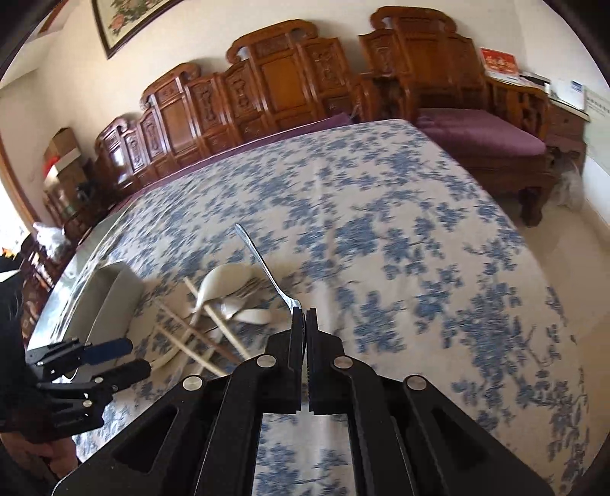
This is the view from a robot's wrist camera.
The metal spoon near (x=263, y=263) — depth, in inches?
I'd estimate 10.4 in.
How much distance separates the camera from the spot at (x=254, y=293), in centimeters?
It's 24.0 cm away.
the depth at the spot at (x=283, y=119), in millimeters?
That's 1100 mm.
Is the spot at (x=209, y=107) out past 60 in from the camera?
no
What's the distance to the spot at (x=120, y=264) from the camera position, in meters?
That's 0.291 m.
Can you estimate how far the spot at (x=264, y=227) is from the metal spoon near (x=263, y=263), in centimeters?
Best guess: 7.4 cm.
